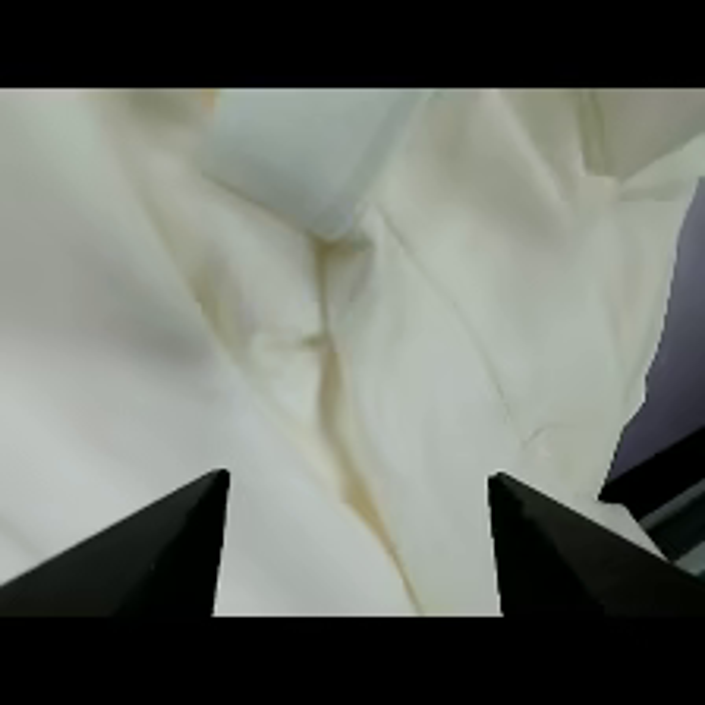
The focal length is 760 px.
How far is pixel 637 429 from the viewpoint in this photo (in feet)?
1.586

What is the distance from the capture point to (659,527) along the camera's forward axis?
0.525 m

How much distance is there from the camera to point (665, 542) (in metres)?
0.534
